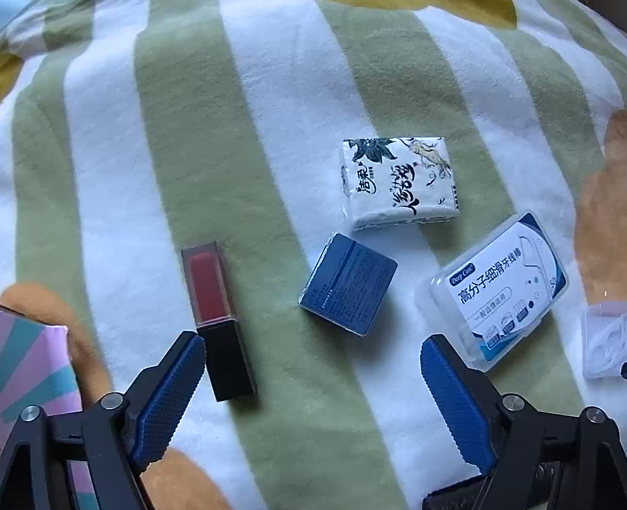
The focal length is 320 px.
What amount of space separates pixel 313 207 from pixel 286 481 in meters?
0.15

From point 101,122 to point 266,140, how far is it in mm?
131

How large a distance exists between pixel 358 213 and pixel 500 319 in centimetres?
9.4

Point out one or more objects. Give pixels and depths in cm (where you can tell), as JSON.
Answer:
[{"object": "tissue pack", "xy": [400, 181], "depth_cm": 16.3}, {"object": "small blue box", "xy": [348, 291], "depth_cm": 15.0}, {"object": "floss pick case", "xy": [501, 293]}, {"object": "small clear packet", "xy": [613, 343]}]

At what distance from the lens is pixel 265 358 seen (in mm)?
155

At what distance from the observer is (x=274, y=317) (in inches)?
6.35

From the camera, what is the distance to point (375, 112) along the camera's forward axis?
0.19 meters

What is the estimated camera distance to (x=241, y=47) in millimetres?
193

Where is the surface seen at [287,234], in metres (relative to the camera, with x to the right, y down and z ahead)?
(-0.014, -0.011, 0.174)

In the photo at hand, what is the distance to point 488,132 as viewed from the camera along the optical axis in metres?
0.19

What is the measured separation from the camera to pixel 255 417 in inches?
5.80

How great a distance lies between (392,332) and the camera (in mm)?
165

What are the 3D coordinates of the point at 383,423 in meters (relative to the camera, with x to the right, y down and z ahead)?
(0.038, 0.089, 0.151)

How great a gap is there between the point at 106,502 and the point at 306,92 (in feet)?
0.72

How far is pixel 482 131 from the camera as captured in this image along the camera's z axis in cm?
18.9
